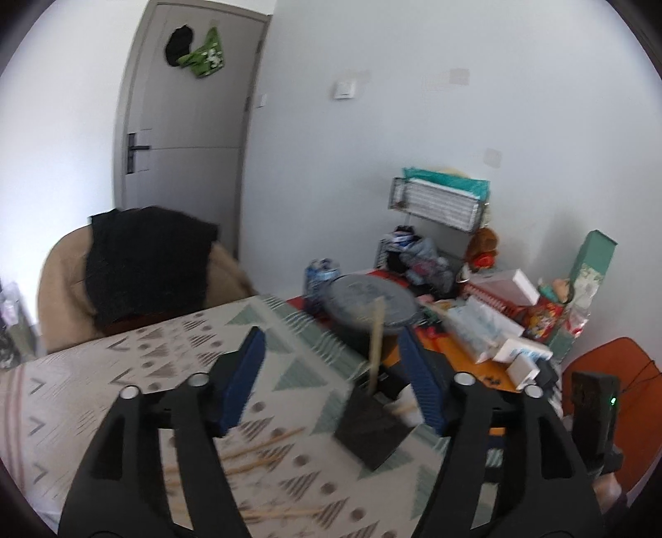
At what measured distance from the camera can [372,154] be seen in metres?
0.90

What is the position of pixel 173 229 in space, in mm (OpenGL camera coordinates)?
(-328, 73, -454)

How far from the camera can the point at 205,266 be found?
1.577ft

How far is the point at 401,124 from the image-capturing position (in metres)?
0.78

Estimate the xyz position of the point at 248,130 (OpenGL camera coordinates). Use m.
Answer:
(-0.550, 0.895, -1.458)

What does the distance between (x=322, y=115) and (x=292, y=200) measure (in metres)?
0.46

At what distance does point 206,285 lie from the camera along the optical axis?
48.6cm

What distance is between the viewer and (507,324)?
0.43 metres

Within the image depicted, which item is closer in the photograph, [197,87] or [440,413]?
[440,413]

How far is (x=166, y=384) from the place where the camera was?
0.28m

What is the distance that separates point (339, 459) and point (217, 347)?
9.97 inches

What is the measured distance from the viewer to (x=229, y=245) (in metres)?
1.76

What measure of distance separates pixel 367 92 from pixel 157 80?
3.851 ft

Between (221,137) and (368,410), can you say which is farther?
(221,137)

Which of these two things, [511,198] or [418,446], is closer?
[418,446]

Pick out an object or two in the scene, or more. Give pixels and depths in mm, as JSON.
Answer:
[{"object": "black garment", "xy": [145, 269], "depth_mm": 395}]

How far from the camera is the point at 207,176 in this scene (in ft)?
4.69

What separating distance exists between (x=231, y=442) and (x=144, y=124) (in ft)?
5.08
